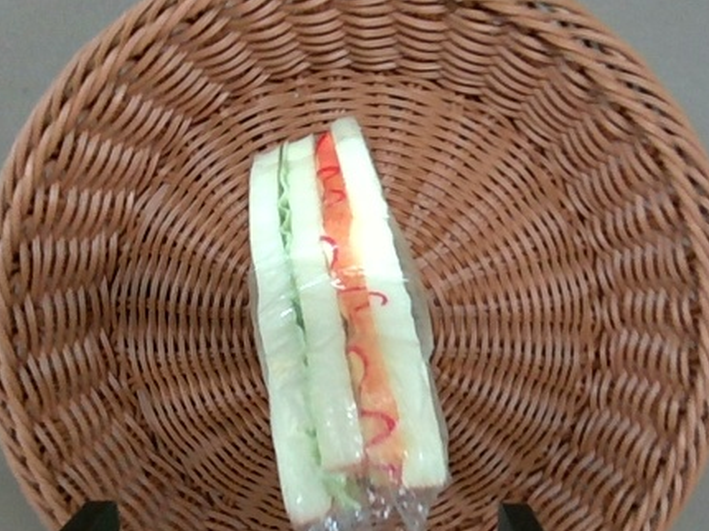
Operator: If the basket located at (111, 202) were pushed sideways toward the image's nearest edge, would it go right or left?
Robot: left
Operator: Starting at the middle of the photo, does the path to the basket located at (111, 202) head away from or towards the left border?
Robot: towards
